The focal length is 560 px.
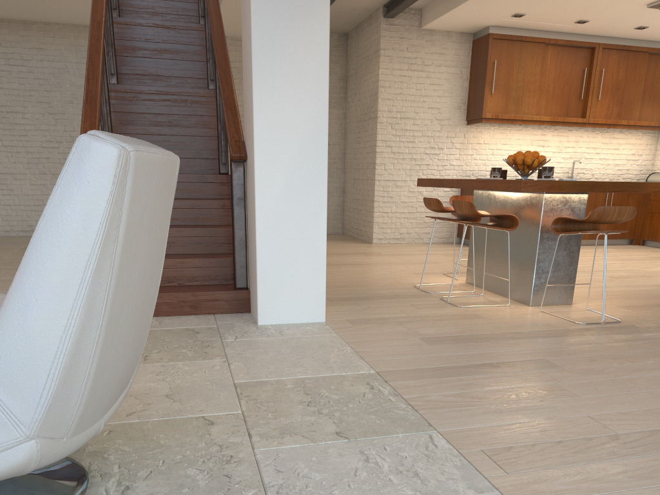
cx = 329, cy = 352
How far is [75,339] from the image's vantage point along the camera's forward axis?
1.20 metres

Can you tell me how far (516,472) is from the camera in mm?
1841

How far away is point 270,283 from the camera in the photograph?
3542 millimetres

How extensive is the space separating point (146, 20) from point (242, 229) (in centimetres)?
354

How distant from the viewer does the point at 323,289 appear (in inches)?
143

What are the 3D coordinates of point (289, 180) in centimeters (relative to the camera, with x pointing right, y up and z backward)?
(-24, 103, -339)

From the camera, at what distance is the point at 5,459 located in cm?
119

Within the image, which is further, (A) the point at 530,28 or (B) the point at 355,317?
(A) the point at 530,28

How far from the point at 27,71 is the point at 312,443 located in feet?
26.9

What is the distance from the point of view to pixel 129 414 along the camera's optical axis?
2228 millimetres

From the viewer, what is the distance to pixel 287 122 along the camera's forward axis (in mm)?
3289

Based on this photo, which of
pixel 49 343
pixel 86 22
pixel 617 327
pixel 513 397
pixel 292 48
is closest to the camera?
pixel 49 343

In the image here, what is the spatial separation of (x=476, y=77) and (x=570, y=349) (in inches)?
227

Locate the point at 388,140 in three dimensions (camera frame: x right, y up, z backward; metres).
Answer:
(0.81, 2.92, -7.75)

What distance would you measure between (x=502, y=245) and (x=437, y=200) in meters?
0.65

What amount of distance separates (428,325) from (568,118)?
5855 millimetres

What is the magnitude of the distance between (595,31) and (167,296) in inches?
278

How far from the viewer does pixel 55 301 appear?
45.8 inches

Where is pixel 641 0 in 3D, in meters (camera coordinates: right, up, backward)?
(3.41, 3.84, -6.14)

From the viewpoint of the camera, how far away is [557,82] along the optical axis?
25.4 ft

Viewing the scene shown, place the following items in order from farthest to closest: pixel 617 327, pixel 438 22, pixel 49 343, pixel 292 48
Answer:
pixel 438 22 → pixel 617 327 → pixel 292 48 → pixel 49 343

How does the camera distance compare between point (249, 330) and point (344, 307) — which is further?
point (344, 307)

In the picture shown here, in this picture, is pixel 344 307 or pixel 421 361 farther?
pixel 344 307
